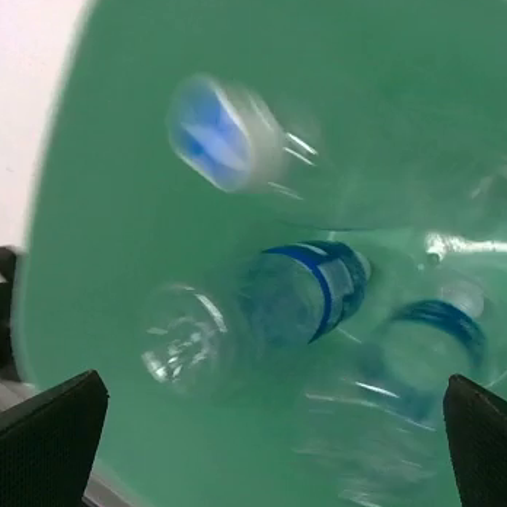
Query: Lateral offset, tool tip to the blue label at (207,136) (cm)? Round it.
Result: 3 to the left
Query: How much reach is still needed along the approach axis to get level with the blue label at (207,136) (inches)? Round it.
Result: 5
